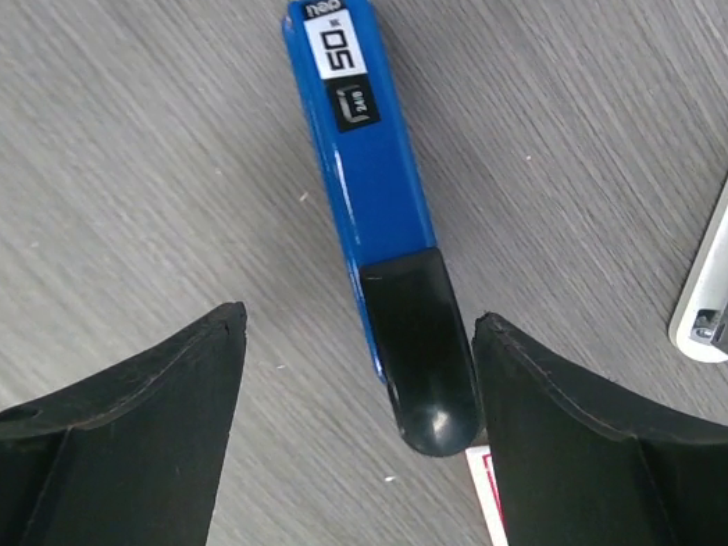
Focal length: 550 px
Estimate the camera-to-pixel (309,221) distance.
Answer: approximately 20.5 cm
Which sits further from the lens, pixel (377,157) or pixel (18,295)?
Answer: pixel (18,295)
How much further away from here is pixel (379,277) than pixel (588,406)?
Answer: approximately 7.6 cm
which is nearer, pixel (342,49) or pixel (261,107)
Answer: pixel (342,49)
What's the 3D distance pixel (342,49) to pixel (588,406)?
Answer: approximately 11.8 cm
